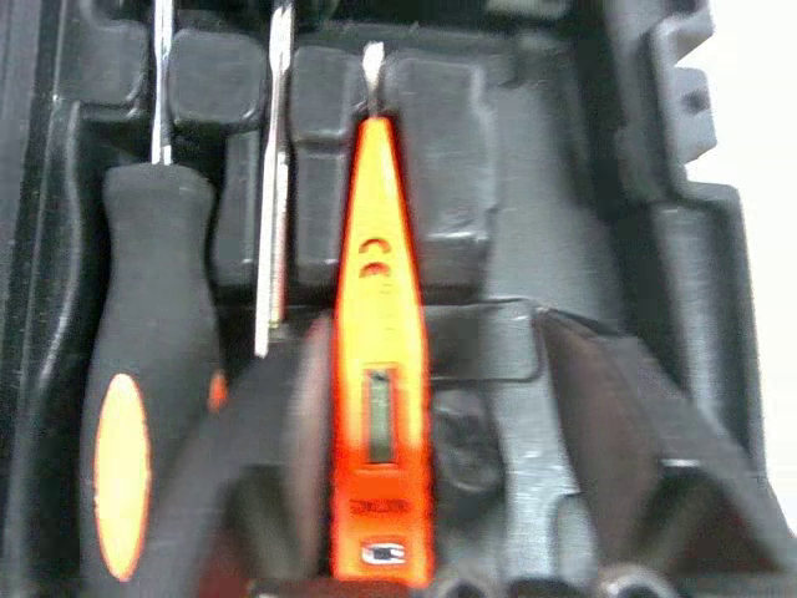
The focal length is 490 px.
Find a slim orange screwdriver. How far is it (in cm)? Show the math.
Pixel: (382, 454)
Edge pixels: (335, 315), (422, 315)
Size in pixels = 422 − 335 = 87 px
Real size ≈ 1.6 cm
Distance = focal length × real size / size in pixels = 490 × 1.6 / 87 = 9.0 cm
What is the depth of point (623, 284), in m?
0.115
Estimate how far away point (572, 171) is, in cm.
12.2
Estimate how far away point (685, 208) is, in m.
0.104
